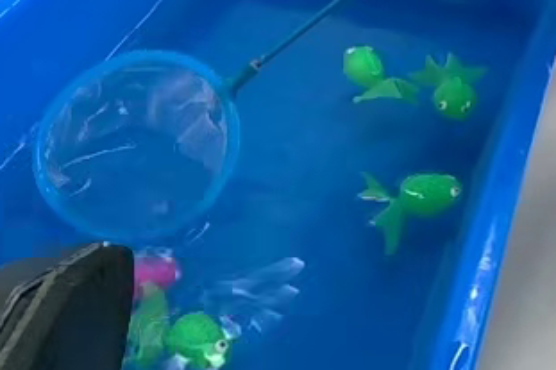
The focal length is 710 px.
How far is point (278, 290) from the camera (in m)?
0.233
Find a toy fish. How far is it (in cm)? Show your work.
Pixel: (451, 81)
Endpoints: (419, 71), (476, 98)
Size in the image = sqrt((476 - 419)^2 + (98 - 71)^2) = 63 px
True size: about 2.9 cm
Depth = focal length * true size / size in the image = 710 * 2.9 / 63 = 32.7 cm
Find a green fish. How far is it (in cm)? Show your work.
Pixel: (428, 193)
Endpoints: (379, 213), (455, 177)
Size in the image = sqrt((455 - 379)^2 + (213 - 177)^2) = 84 px
True size: about 3.1 cm
Depth = focal length * true size / size in the image = 710 * 3.1 / 84 = 26.2 cm
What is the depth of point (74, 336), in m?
0.074
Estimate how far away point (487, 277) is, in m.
0.183
